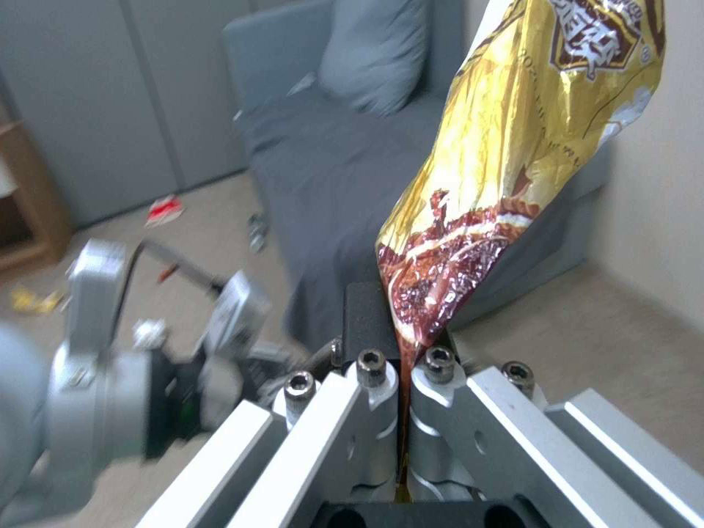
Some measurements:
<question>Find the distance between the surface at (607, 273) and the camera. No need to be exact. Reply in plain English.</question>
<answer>Its depth is about 38 inches.</answer>
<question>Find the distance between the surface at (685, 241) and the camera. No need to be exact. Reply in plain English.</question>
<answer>Its depth is about 31 inches.</answer>
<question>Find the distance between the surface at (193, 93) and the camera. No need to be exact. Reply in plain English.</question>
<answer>Its depth is about 65 inches.</answer>
